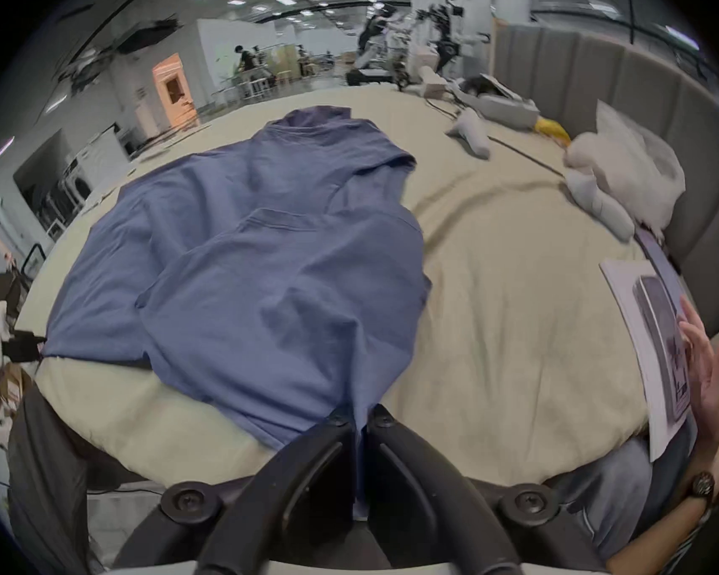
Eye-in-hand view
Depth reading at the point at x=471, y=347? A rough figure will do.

About 13 cm.

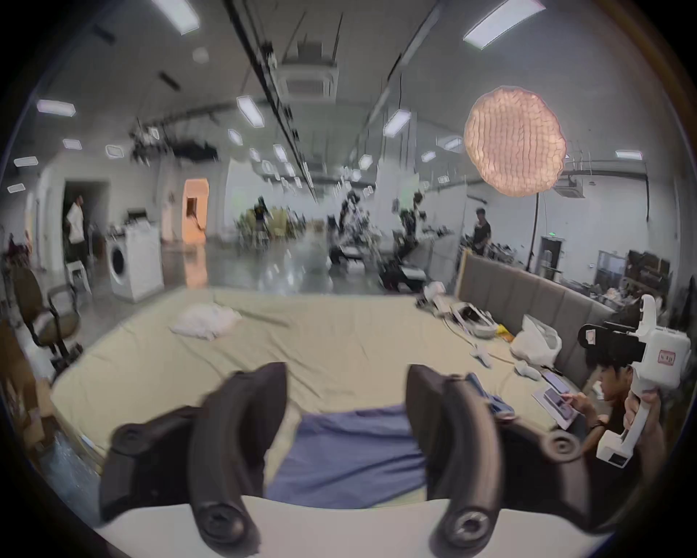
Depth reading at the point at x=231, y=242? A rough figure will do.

About 577 cm.

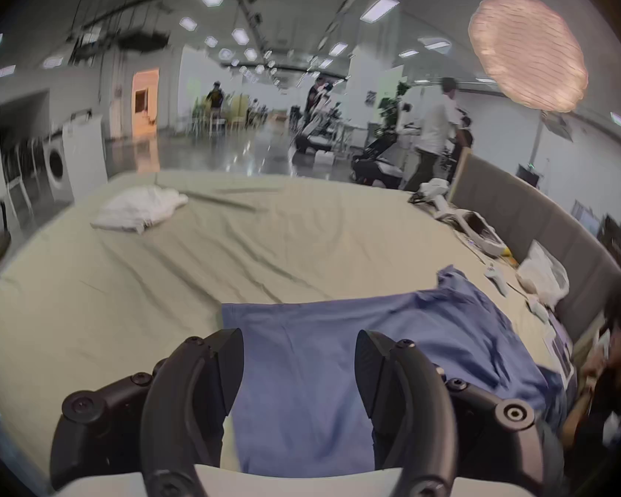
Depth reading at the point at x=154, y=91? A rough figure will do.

About 400 cm.

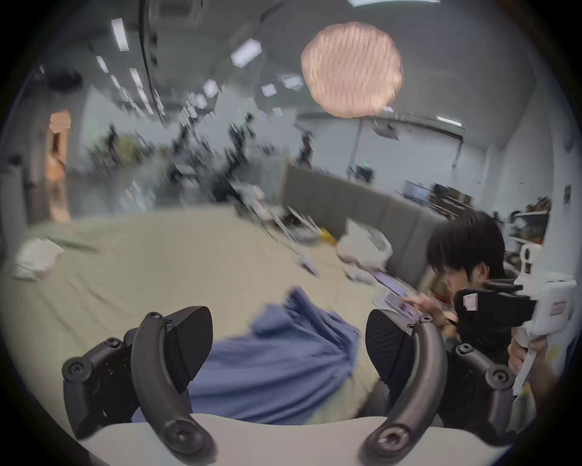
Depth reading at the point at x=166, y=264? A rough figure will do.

About 47 cm.

